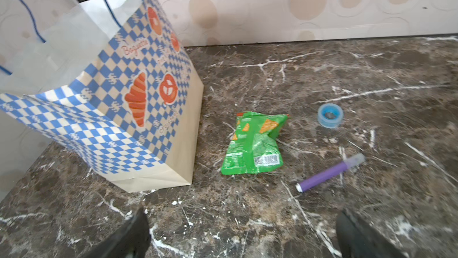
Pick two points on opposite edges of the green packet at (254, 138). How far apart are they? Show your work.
Physical size ≈ 11.6 cm
Edges: (251, 173), (257, 113)
Size in the image = √((257 − 251)² + (173 − 113)²) = 60 px
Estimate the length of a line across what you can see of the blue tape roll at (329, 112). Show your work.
Physical size ≈ 5.3 cm
Edges: (327, 128), (332, 103)
Size in the image = √((332 − 327)² + (128 − 103)²) = 25 px
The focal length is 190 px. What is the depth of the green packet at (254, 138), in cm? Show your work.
Distance = focal length × physical size ÷ size in the image = 190 × 11.6 ÷ 60 = 36.7 cm
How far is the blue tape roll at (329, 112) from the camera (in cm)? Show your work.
Distance = focal length × physical size ÷ size in the image = 190 × 5.3 ÷ 25 = 40.3 cm
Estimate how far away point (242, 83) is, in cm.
55.0
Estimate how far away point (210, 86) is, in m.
0.57
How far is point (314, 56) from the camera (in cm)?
54.8
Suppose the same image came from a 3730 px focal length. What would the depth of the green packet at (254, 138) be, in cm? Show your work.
Distance = focal length × physical size ÷ size in the image = 3730 × 11.6 ÷ 60 = 721.1 cm
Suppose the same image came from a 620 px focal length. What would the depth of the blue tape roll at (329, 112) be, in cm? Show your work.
Distance = focal length × physical size ÷ size in the image = 620 × 5.3 ÷ 25 = 131.4 cm
